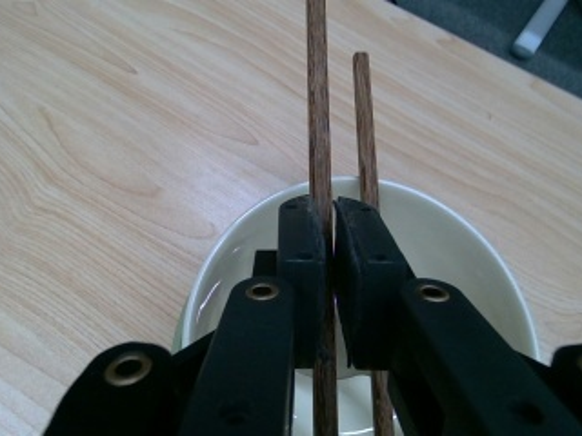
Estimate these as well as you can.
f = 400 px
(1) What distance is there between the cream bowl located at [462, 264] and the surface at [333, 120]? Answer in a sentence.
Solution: The distance of the cream bowl located at [462, 264] from the surface at [333, 120] is about 13.6 cm.
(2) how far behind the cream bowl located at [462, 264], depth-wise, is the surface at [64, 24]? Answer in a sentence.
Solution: The distance from the camera to the surface at [64, 24] minus the distance to the cream bowl located at [462, 264] comes out to 11.8 cm.
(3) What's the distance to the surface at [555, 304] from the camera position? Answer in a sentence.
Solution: The surface at [555, 304] is at a depth of 21.6 cm.
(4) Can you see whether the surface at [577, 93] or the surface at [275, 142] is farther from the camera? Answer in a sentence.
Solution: Between the surface at [577, 93] and the surface at [275, 142], the object deeper in the scene is the surface at [577, 93].
